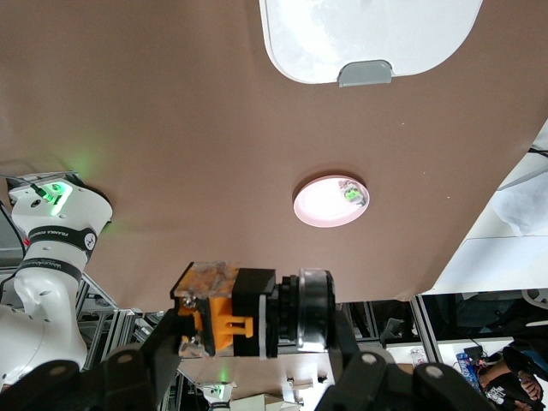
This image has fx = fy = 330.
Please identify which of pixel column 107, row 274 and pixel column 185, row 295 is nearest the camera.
pixel column 185, row 295
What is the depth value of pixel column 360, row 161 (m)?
0.729
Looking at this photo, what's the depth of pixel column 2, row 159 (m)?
0.689
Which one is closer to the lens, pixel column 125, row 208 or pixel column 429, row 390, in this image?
pixel column 429, row 390
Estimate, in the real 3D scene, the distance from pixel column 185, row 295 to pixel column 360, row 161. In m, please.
0.652
